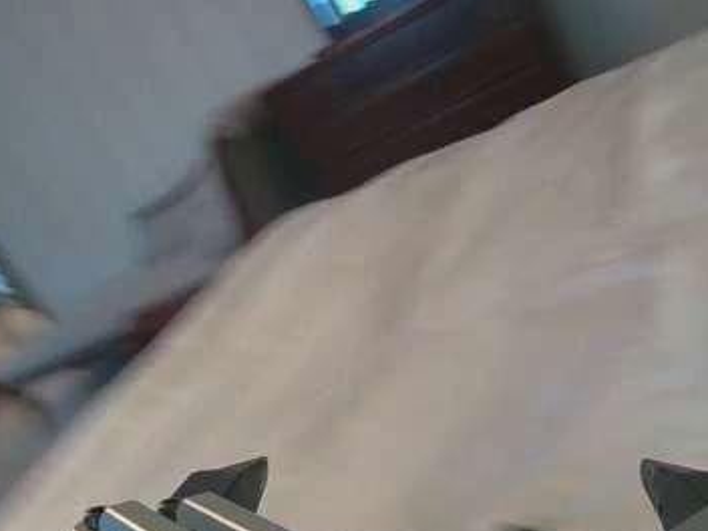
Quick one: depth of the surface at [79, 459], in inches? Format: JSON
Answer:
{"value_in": 40}
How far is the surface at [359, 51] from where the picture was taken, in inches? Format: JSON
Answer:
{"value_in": 122}
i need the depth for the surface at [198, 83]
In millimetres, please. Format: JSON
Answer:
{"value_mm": 3864}
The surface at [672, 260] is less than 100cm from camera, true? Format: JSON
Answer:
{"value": true}
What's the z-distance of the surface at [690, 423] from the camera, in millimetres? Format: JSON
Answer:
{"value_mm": 484}
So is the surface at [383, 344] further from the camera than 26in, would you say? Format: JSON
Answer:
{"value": true}
